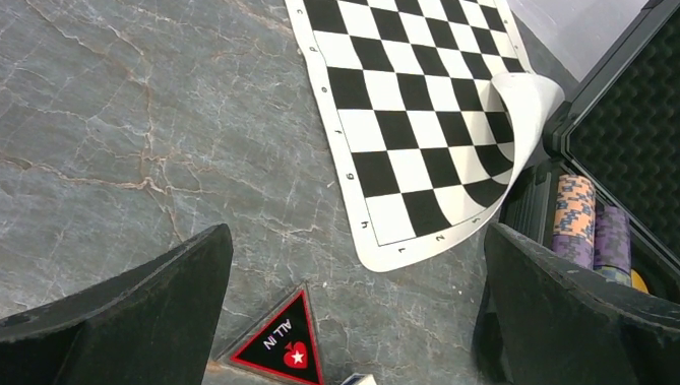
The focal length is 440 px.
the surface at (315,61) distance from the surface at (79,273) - 22.0 centimeters
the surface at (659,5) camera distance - 38.4 centimeters
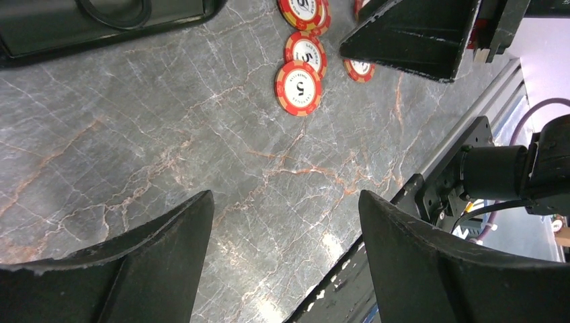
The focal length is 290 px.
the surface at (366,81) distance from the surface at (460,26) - 10.0 centimeters
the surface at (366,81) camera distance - 26.0 centimeters
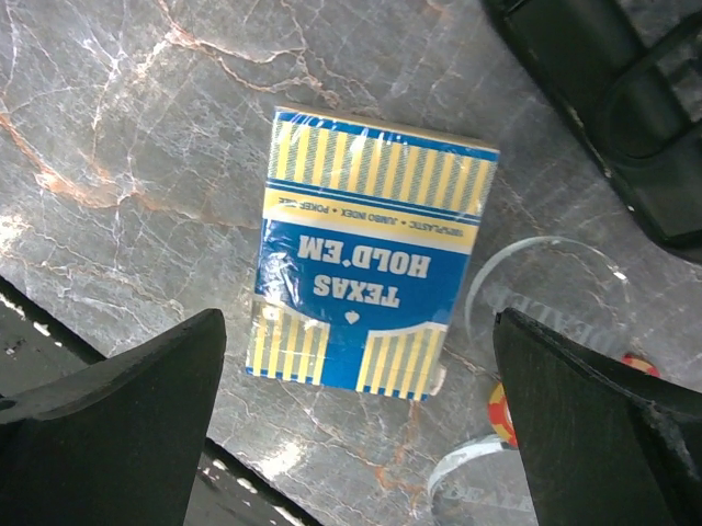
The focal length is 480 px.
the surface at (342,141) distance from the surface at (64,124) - 9.2 centimeters
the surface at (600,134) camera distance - 12.8 centimeters
